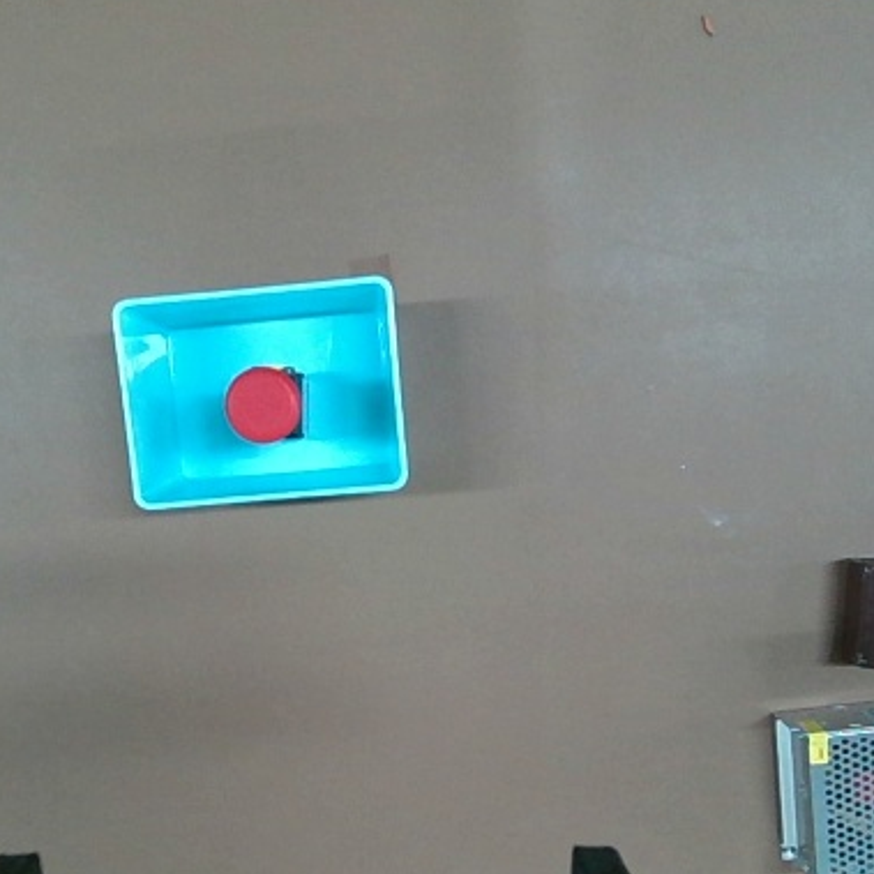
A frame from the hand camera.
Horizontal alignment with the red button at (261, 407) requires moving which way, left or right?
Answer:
Easy: left.
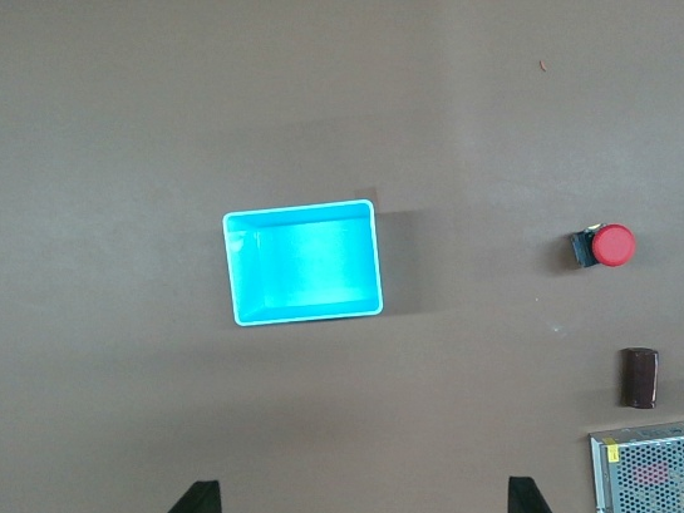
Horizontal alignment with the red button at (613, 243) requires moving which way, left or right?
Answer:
Easy: right.
